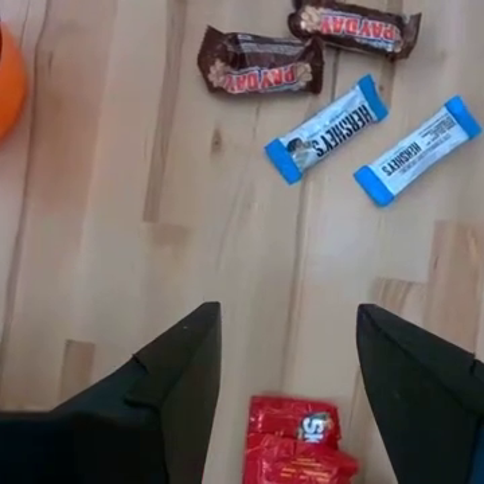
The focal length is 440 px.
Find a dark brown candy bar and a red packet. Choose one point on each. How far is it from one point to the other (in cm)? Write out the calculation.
Dark brown candy bar: pixel (249, 62), depth ≈ 31.6 cm
Red packet: pixel (299, 418), depth ≈ 31.7 cm
Offset across the image ≈ 26.2 cm
Depth offset = 31.7 - 31.6 = 0.1 cm
Total distance = sqrt(offset across the image^2 + depth offset^2) = sqrt(26.2^2 + 0.1^2) = 26.2 cm
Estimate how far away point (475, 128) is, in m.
0.319
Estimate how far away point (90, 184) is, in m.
0.331
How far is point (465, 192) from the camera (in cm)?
32.9
